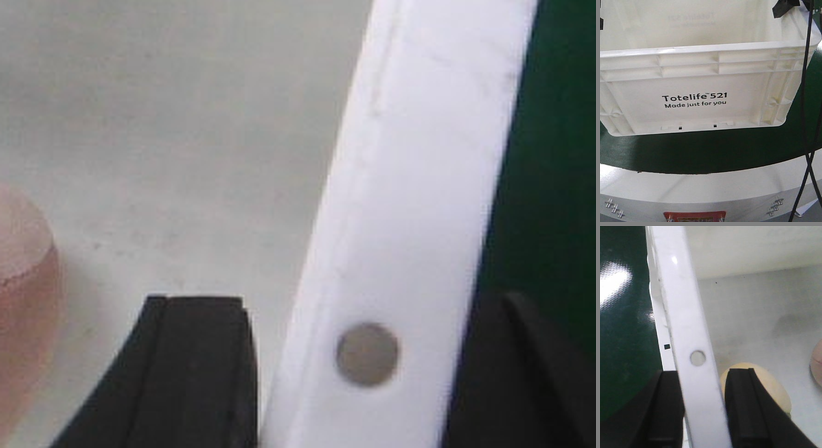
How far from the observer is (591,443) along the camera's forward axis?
0.08 m

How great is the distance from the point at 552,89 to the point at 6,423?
25.1cm

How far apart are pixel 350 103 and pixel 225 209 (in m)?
0.22

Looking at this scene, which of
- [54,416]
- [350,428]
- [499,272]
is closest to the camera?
[350,428]

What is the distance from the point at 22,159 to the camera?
1.094 ft

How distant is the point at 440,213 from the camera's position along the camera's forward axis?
9.6 cm

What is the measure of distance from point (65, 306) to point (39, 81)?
0.08m

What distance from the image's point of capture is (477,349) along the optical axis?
0.10 metres

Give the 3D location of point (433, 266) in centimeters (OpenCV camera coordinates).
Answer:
(1.4, 0.4, 9.5)

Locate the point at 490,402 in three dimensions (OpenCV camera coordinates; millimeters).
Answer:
(19, 17, 92)

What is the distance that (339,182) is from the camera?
97 mm

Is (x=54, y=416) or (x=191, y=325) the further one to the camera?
(x=54, y=416)

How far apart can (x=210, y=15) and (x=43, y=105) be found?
70 mm

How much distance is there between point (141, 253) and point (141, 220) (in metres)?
0.01

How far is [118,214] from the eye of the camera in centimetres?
32.5

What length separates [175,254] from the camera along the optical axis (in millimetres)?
320

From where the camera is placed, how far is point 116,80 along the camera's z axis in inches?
13.15

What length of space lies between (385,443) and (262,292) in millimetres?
225

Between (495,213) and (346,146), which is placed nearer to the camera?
(346,146)

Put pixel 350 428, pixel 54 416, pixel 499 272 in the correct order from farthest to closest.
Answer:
pixel 499 272, pixel 54 416, pixel 350 428

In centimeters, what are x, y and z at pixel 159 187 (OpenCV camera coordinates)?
(-4.9, -1.3, 32.5)

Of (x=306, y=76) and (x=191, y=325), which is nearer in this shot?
(x=191, y=325)

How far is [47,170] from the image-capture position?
13.04 inches
